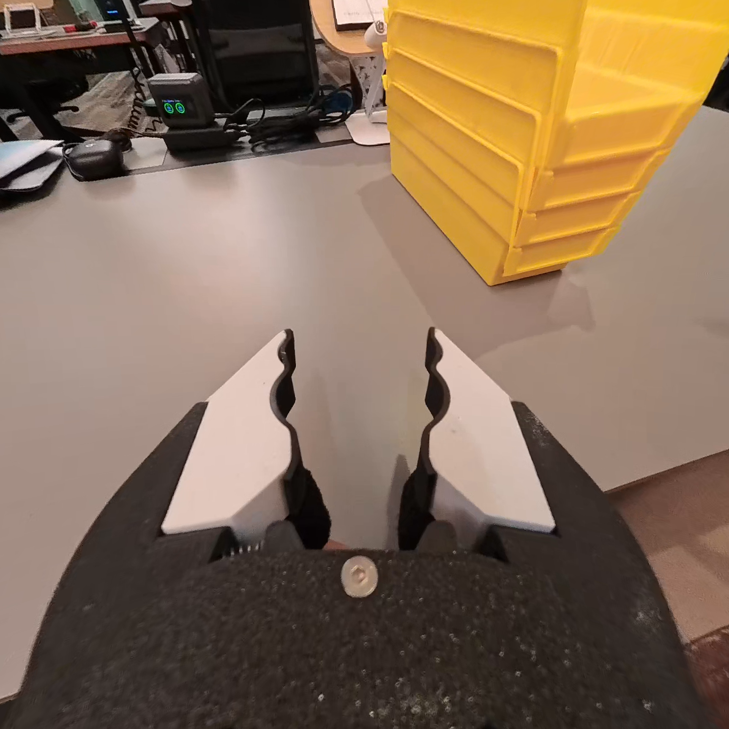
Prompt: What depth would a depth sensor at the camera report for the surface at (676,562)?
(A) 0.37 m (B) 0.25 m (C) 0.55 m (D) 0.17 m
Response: D

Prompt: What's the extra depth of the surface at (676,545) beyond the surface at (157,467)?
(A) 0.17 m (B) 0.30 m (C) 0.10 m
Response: C

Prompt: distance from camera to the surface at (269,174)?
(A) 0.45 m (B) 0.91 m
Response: A

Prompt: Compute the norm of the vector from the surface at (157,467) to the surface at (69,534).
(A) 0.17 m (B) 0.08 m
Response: A

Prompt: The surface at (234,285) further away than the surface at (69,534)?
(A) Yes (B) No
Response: A

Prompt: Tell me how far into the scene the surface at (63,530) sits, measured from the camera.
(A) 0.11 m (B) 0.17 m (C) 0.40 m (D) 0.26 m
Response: B

